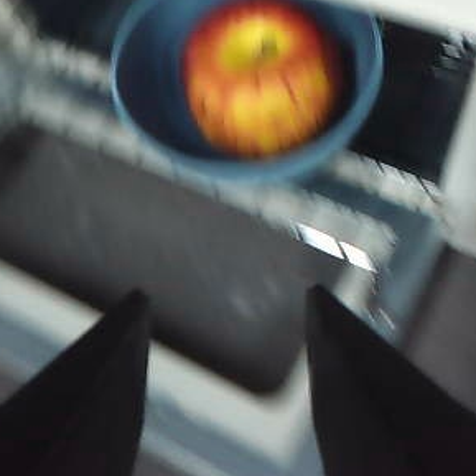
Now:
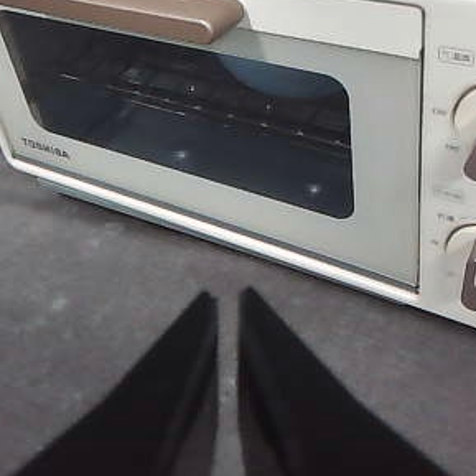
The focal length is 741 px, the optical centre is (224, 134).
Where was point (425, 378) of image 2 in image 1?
[450, 300]
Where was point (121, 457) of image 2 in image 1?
on the gripper
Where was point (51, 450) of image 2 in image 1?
on the gripper
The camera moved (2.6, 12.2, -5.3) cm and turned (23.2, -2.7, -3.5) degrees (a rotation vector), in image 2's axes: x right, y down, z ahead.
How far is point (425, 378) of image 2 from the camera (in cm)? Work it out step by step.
Same point in image 1: (450, 300)
Lens distortion: small
Corrected for the turn = (450, 300) rotated by (-23.2, 2.7, 3.5) degrees = (518, 695)
Parallax in y = 695 - 378 = 317 px
Pixels from centre = 695 - 134 = 561 px
Depth = (focal length · move down - pixels from centre · move ahead) / parallax = (741 · 12.2 - 561 · (-5.3)) / 317 = (9040.2 - (-2973.3)) / 317 = 12013.5 / 317 = 37.9 cm
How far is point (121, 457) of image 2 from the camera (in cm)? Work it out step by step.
Same point in image 1: it moves with the camera, so can't triangulate
Depth ≈ 7.5 cm
